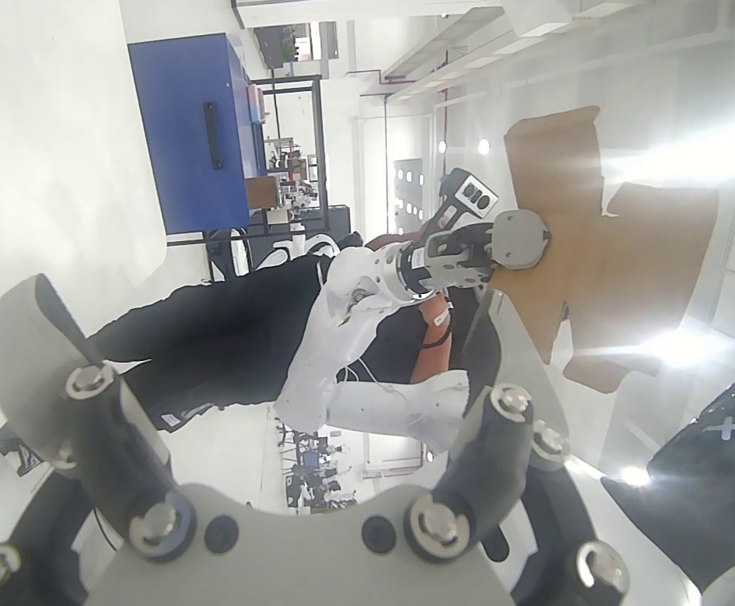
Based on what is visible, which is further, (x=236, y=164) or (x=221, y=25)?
(x=221, y=25)

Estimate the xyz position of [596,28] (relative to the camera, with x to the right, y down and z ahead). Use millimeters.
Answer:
(2701, -3201, 4365)

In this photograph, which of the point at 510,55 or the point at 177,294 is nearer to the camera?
the point at 177,294

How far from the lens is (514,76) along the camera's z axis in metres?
5.67

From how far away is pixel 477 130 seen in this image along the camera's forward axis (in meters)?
6.55

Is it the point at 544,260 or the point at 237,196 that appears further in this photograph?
the point at 237,196

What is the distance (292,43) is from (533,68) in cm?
421.3

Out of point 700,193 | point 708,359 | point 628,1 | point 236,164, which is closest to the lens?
point 700,193

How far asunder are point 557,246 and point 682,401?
17.623 feet

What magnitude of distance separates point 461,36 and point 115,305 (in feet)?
25.03

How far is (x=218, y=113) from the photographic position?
2.366ft

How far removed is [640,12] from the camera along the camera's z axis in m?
3.85

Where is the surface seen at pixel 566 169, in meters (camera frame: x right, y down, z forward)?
(0.168, -0.112, 0.331)

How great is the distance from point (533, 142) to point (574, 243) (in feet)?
0.32

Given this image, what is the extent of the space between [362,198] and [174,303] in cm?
702.8

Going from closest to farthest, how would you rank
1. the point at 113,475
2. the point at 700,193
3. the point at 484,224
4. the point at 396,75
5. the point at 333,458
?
the point at 113,475
the point at 700,193
the point at 484,224
the point at 333,458
the point at 396,75

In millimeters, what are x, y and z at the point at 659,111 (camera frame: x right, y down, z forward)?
(3006, -1959, 3980)

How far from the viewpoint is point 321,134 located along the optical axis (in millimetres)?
1893

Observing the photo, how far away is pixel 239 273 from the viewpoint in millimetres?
3450

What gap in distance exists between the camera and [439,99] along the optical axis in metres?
7.44

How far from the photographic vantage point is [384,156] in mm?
7591

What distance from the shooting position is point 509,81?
5.79 m

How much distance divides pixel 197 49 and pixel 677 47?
4905 mm
